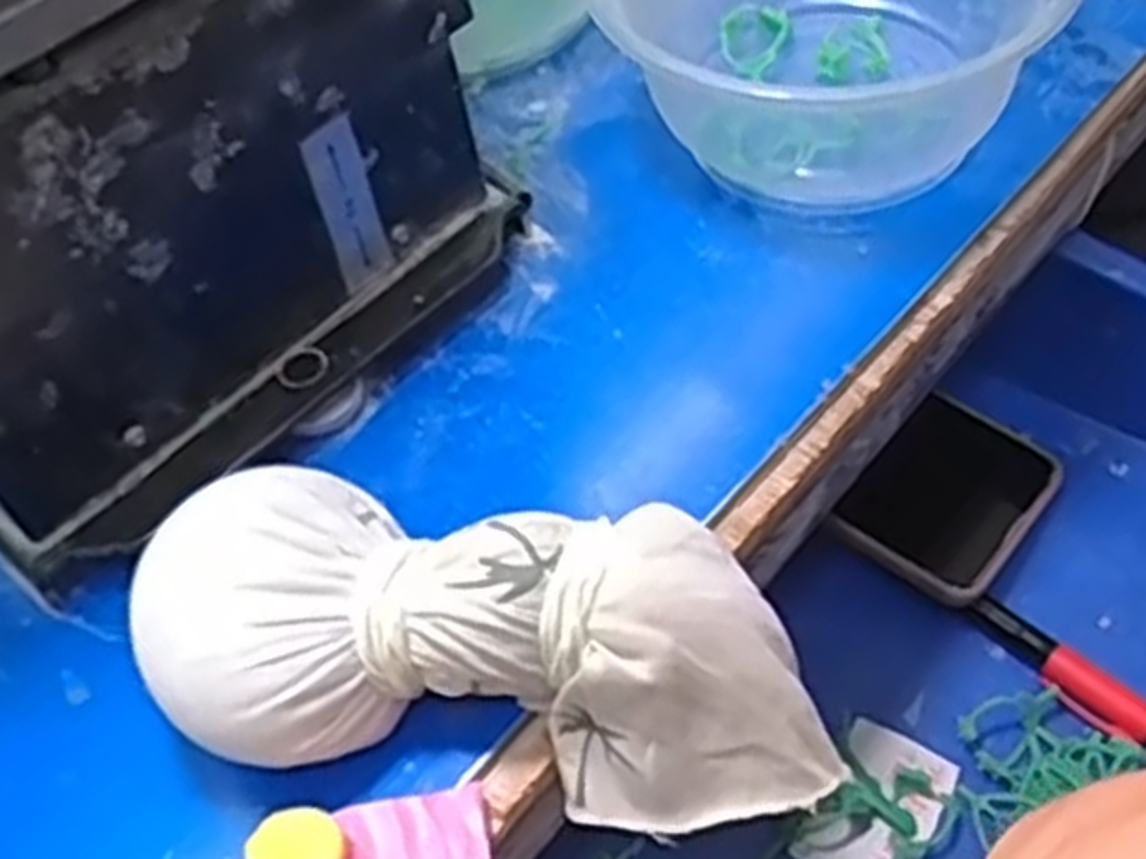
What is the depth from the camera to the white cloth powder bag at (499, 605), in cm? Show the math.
Edge pixels: (128, 619), (807, 691)
Real span parallel to the image plane ~ 14.3 cm
Apparent span = sqrt((807 - 128)**2 + (691 - 619)**2) = 683 px
Focal length ~ 1310 px
Distance from the camera = focal length * real span / apparent span = 1310 * 14.3 / 683 = 27.4 cm
